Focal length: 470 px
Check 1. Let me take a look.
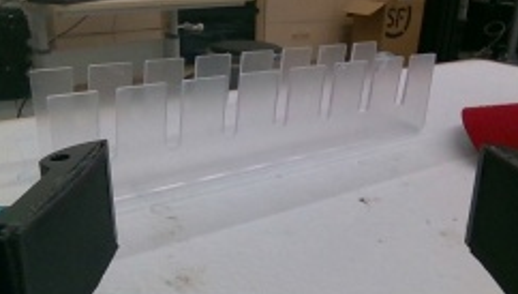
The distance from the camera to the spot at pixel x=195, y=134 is 284 mm.
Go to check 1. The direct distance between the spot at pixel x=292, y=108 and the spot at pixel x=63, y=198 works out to 252 mm.
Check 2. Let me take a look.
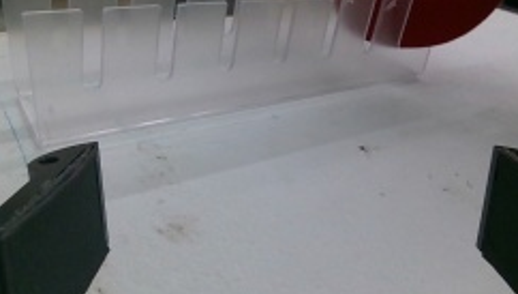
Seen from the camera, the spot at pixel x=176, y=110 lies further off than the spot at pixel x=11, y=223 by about 204 mm.
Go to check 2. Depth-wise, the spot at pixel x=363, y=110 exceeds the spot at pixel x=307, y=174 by 75 mm.
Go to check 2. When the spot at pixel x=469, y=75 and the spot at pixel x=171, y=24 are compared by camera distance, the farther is the spot at pixel x=469, y=75.
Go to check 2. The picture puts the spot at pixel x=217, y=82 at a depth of 274 mm.
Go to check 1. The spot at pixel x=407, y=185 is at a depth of 308 mm.
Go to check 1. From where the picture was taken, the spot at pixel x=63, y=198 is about 77 mm away.
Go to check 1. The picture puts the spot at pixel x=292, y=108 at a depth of 320 mm.
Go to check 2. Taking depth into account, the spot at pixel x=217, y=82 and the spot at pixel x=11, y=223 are 217 mm apart.
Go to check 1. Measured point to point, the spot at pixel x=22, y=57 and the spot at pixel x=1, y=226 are 2749 mm apart.
